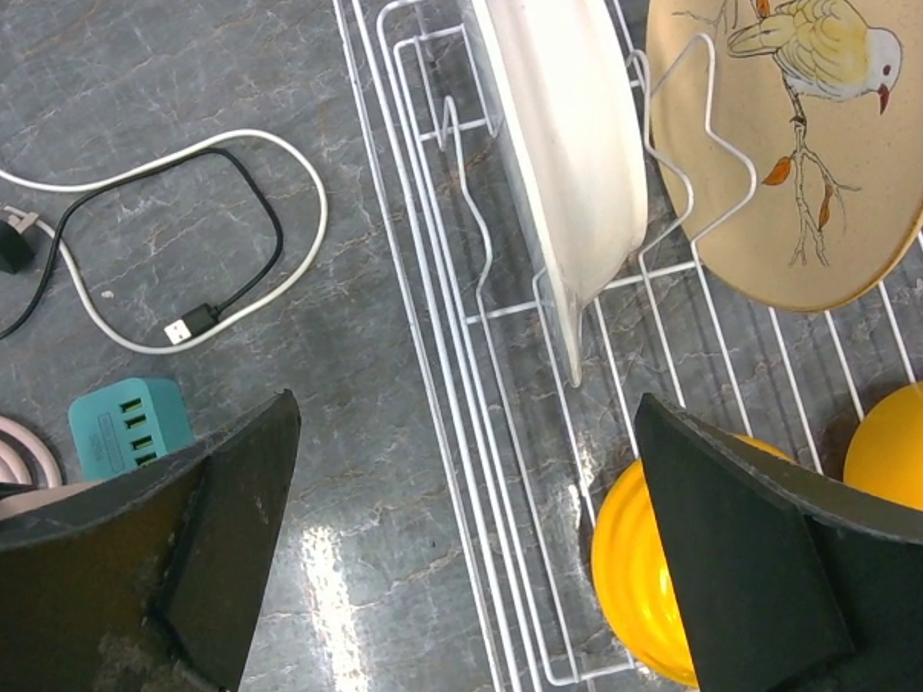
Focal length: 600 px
right or left: gripper position relative to the teal power strip in the photo?
right
To get to the teal power strip, does the plug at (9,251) need to travel up or down in the frame?
down
Is the end effector's horizontal position to the left of the plug?
no
